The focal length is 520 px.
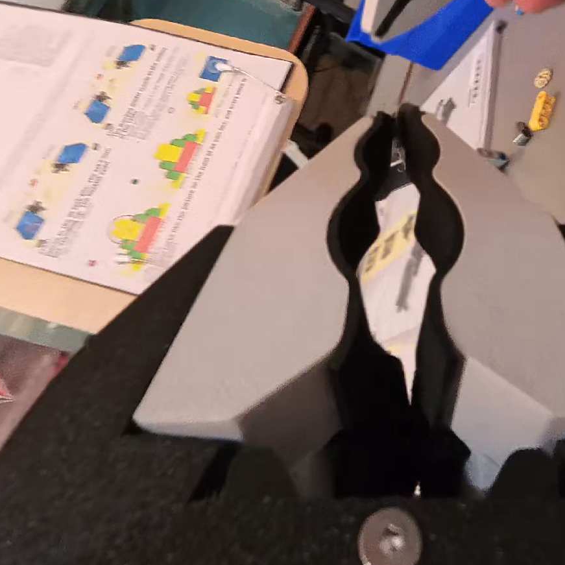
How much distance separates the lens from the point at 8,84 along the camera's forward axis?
2.039 ft

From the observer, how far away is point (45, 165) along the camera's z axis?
1.900 feet

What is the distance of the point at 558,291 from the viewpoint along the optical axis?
7.7cm

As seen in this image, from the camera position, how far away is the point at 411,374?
12.32 inches

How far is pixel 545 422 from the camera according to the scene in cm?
6.3

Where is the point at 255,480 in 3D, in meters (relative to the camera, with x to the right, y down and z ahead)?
(-0.002, 0.021, 0.065)

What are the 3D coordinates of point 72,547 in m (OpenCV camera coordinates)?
(-0.019, 0.025, 0.065)

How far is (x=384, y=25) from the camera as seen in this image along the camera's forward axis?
0.17m

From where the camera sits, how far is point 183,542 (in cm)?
5.9

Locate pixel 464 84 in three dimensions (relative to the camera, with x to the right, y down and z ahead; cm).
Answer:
(15.6, -16.9, 40.4)

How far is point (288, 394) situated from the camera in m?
0.07

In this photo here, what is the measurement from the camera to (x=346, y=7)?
79.8cm
